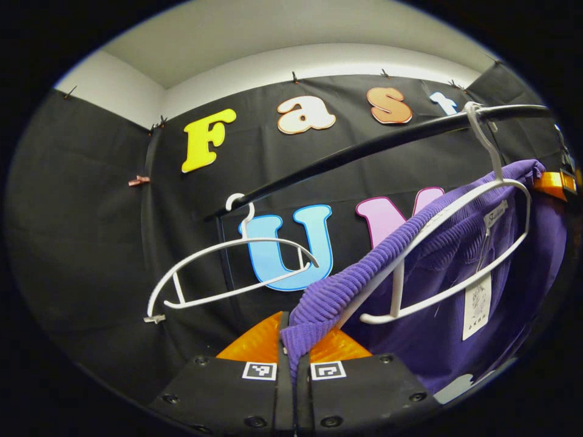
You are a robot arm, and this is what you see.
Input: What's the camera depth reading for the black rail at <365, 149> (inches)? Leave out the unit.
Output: 6.8
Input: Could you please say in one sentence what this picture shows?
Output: The picture shows a gripper holding part of a purple garment near white hangers on a rail, in front of a black backdrop with colourful letters.
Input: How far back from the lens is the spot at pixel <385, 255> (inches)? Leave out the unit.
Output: 4.3
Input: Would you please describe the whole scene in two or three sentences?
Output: A fisheye view shows a black rail with white hangers, one of which is holding up a purple ribbed garment with a tag. A gripper with orange fingers is at the bottom of the view, with part of the garment between its fingers. Behind the rail, black cloth is decorated with large colourful letters.
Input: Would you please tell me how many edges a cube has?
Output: 12 edges
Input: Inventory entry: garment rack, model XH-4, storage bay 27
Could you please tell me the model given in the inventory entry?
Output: XH-4
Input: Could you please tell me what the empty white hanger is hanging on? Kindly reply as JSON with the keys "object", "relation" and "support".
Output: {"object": "empty white hanger", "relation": "on", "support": "black rail"}
